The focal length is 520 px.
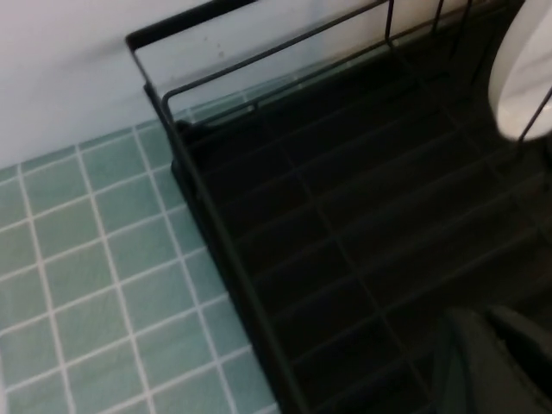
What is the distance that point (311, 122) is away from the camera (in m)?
0.468

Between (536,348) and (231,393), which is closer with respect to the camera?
(536,348)

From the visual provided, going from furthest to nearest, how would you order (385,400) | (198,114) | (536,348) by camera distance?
(198,114) > (385,400) > (536,348)

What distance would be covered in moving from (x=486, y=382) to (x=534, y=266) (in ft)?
1.144

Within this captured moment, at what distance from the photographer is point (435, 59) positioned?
490 mm

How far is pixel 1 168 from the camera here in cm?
46.9

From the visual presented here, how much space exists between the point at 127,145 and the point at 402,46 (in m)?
0.273

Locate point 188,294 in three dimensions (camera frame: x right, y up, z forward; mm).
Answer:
(-70, -64, 410)

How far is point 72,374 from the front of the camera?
1.253 feet

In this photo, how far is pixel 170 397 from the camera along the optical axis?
0.371 m

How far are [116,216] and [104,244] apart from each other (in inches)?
1.08

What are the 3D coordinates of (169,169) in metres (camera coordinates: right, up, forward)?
(-0.097, 0.038, 0.471)

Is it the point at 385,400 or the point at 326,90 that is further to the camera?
the point at 326,90

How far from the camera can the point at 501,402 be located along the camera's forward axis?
78 millimetres

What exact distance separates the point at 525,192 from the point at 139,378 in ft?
1.080

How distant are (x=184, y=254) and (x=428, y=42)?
0.300 meters

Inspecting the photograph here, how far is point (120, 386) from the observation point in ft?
1.235

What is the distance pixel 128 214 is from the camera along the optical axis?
449 millimetres

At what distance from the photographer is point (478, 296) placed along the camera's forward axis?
0.386 metres

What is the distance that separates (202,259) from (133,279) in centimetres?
5.6

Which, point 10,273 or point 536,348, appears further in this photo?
point 10,273

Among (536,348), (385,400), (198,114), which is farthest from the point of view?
(198,114)

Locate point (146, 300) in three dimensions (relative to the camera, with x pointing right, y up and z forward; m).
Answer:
(-0.102, -0.069, 0.409)
